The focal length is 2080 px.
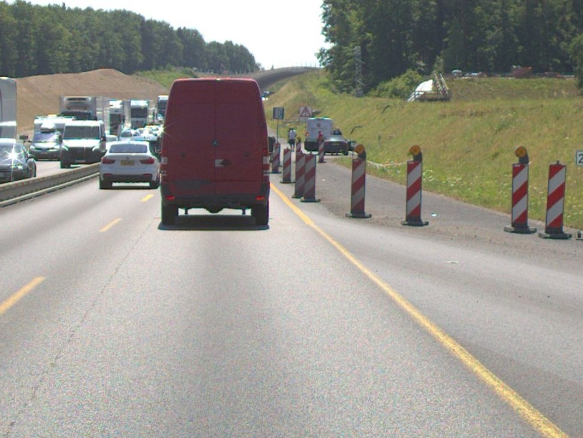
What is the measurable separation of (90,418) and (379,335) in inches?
213

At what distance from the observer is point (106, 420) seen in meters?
11.4

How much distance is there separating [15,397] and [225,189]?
23.5 meters

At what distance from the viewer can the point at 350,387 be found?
42.4 feet

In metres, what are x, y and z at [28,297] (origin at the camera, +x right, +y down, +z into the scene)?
(-2.51, 0.75, 19.81)

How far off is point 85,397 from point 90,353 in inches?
101

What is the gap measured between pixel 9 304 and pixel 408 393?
281 inches

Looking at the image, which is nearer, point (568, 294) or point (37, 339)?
point (37, 339)

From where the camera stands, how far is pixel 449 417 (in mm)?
11530

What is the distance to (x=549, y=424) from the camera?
37.1ft

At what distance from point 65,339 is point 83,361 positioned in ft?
5.43

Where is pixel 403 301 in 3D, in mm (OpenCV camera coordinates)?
(1052, 768, 19589)

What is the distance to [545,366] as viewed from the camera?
1426 cm

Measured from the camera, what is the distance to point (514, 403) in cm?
1224

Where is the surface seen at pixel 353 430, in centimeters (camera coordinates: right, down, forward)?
(33, 110, 1096)

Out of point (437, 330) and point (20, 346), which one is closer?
point (20, 346)

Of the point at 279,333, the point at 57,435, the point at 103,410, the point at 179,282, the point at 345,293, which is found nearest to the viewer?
the point at 57,435

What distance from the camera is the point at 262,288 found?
2109 cm

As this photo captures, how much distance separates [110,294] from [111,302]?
0.79 meters

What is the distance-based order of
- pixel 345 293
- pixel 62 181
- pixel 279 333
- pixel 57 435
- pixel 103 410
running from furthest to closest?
pixel 62 181 → pixel 345 293 → pixel 279 333 → pixel 103 410 → pixel 57 435

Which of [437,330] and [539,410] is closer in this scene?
[539,410]

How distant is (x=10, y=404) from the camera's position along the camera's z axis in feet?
39.3

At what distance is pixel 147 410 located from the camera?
11.8 metres
